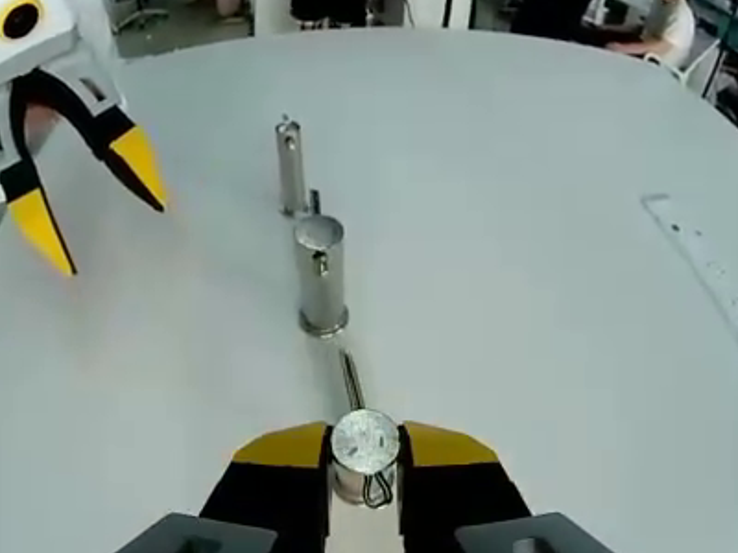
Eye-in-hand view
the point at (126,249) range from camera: 0.220 metres
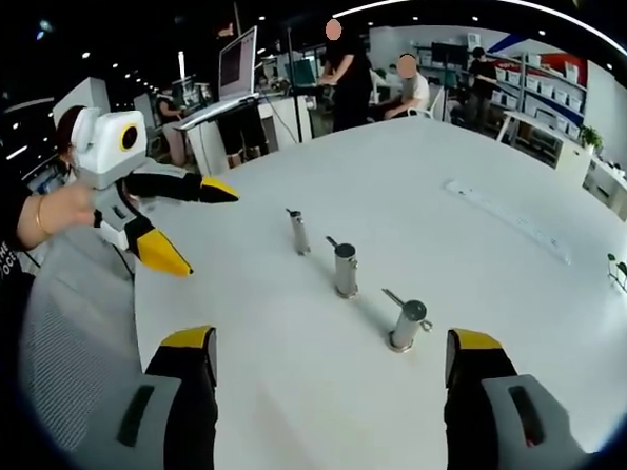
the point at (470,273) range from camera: 0.228 metres
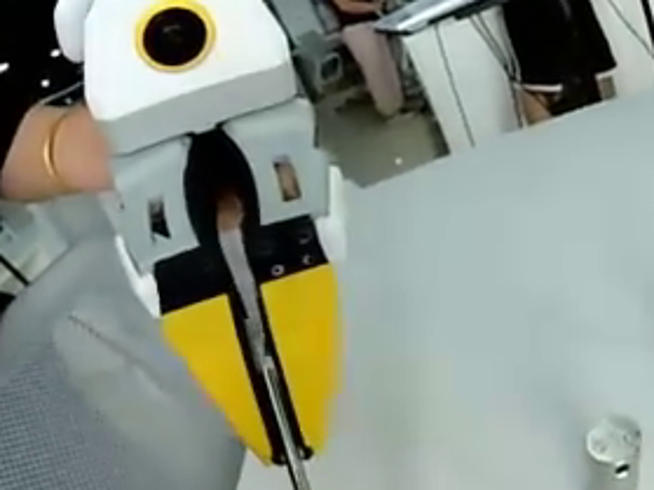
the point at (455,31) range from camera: 1.604 metres
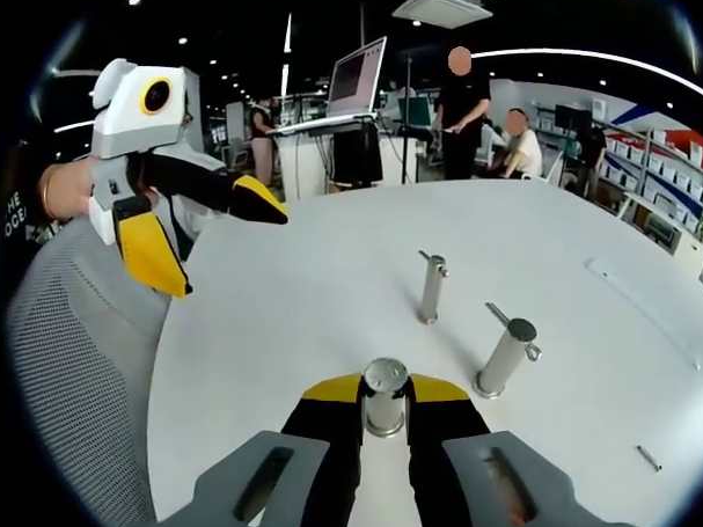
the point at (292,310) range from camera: 0.229 metres
